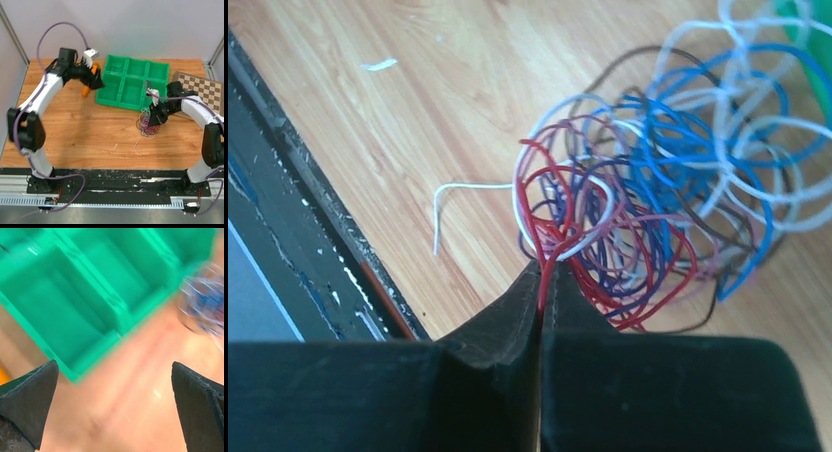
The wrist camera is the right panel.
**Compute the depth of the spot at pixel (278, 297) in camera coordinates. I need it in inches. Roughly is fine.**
about 16 inches

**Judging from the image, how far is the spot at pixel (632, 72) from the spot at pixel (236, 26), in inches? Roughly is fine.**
about 14 inches

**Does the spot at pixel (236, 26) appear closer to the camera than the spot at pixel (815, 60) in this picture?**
no

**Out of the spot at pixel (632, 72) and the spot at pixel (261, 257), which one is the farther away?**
the spot at pixel (261, 257)

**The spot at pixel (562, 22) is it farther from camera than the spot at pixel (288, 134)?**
no

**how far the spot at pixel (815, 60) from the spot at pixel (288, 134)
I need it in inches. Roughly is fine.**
about 15 inches

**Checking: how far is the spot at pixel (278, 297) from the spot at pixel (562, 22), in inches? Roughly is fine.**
about 15 inches

